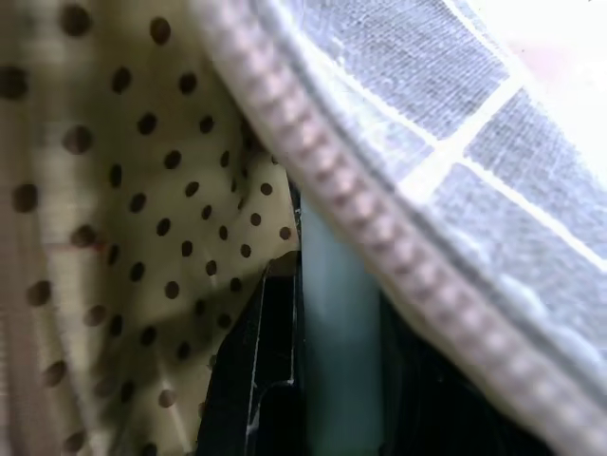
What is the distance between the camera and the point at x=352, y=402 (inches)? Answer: Approx. 2.8 in.
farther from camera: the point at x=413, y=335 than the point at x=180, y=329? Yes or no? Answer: No.
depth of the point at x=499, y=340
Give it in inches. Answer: Approx. 2.4 in.
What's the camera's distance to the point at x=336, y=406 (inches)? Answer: Approx. 2.8 in.
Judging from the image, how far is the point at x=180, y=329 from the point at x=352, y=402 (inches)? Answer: Approx. 1.6 in.
